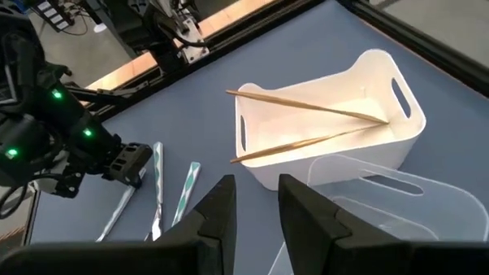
> What's the forward offset of the green-and-white patterned handle at pixel 193,171 from the fingertips along the tool axis, in inches?
11.0 inches.
